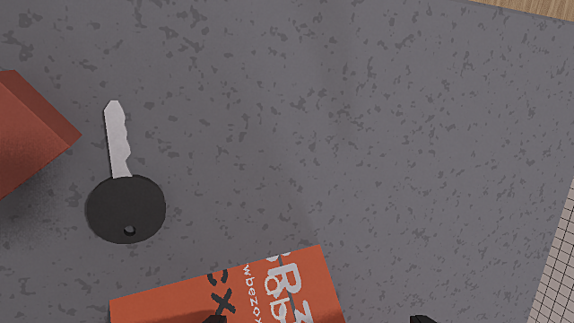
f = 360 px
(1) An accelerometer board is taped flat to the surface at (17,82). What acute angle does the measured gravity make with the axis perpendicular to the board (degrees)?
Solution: 90
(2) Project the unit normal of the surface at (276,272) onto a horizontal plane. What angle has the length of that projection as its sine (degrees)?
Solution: 44
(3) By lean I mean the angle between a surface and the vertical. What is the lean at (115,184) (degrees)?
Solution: 89
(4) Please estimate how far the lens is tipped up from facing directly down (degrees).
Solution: 25
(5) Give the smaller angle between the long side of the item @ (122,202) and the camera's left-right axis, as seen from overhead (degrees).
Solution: 73
